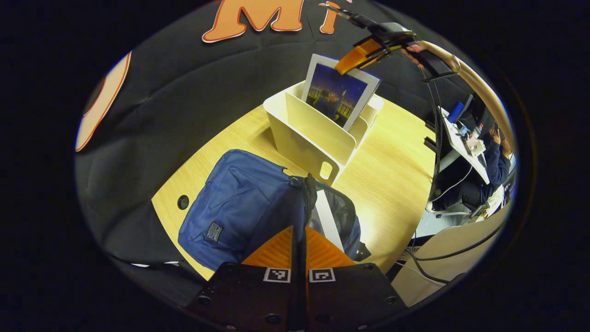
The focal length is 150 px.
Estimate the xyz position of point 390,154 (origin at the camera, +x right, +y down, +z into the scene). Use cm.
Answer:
(35.9, -6.5, 47.1)

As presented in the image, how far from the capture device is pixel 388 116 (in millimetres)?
578

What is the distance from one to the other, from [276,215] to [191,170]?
0.395m

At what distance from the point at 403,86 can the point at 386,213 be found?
1.111 metres

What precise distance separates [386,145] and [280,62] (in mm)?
554

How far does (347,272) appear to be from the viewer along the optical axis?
6.0 cm

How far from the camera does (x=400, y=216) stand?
35.5 cm

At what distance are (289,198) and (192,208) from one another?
23.9 centimetres

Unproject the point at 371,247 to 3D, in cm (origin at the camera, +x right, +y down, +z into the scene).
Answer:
(21.5, 24.9, 32.0)

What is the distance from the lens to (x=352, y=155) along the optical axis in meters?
0.467

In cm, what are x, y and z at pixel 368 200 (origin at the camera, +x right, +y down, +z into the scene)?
(21.8, 10.4, 39.2)

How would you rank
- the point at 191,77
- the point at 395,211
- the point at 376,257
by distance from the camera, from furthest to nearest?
1. the point at 395,211
2. the point at 376,257
3. the point at 191,77

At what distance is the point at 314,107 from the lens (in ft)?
1.194

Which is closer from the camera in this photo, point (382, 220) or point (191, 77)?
point (191, 77)

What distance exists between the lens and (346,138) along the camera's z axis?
1.129 ft

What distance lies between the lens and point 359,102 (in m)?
0.270

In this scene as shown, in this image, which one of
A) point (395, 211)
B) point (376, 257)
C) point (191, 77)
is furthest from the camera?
point (395, 211)

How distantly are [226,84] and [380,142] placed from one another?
0.593m

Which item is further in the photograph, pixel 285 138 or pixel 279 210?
pixel 285 138

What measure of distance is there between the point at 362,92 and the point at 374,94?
0.268 meters

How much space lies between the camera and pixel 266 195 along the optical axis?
1.077 ft

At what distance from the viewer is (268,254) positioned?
0.088 m
